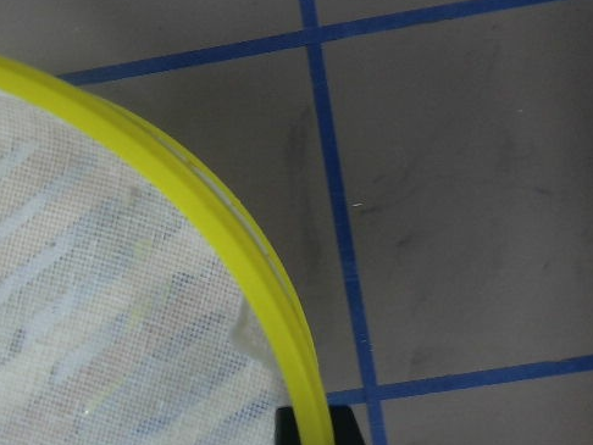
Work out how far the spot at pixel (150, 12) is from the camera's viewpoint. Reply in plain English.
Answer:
That's 370 millimeters.
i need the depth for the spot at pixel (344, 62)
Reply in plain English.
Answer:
Around 368 millimeters.
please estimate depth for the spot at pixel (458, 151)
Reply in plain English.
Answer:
368 millimeters, roughly.
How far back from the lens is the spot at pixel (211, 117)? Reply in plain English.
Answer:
Around 370 millimeters.
